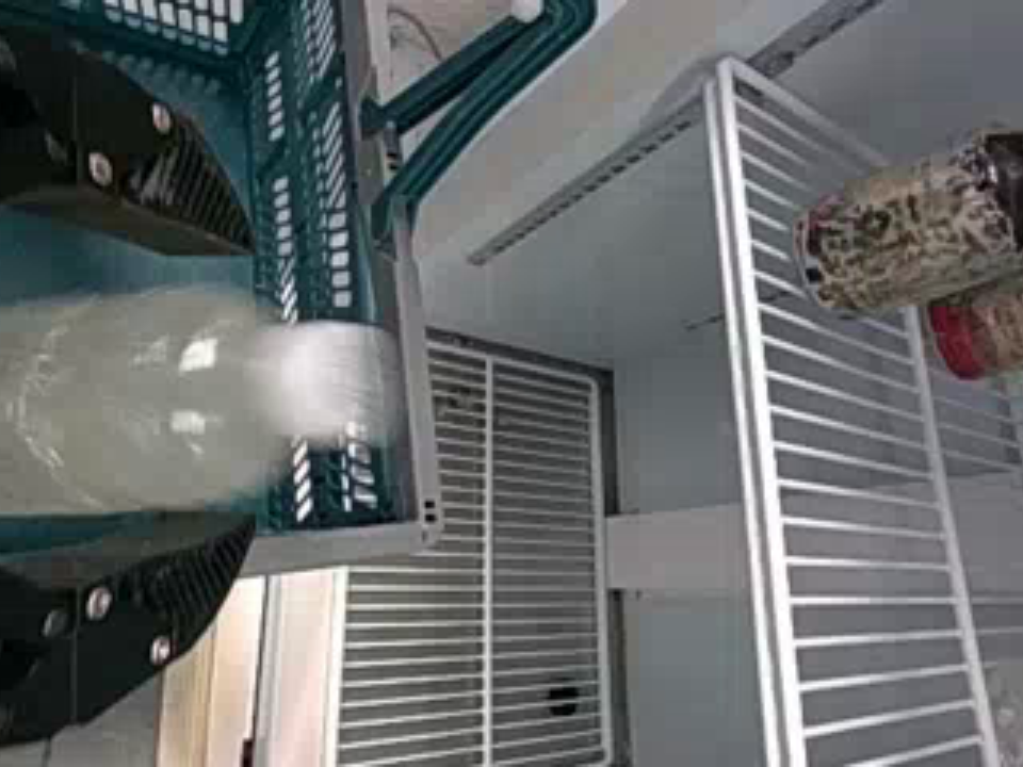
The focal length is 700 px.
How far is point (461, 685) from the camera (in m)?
0.70
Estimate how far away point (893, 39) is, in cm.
36.7
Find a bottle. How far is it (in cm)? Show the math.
Location: (938, 225)
Endpoints: (955, 149), (1004, 273)
Apparent span = √((1004 − 955)² + (273 − 149)²) = 133 px
Physical span ≈ 5.9 cm
Distance = focal length × physical span ÷ apparent span = 700 × 5.9 ÷ 133 = 31.1 cm
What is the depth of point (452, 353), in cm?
79.9
